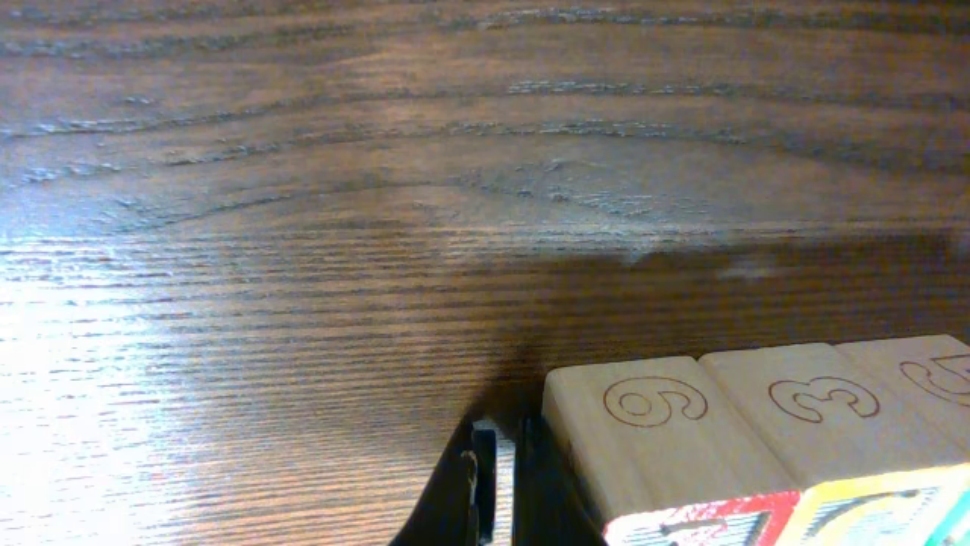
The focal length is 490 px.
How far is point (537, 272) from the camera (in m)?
0.08
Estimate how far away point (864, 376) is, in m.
0.09
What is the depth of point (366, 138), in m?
0.07
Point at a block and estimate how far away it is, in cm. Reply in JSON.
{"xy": [685, 483], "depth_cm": 7.1}
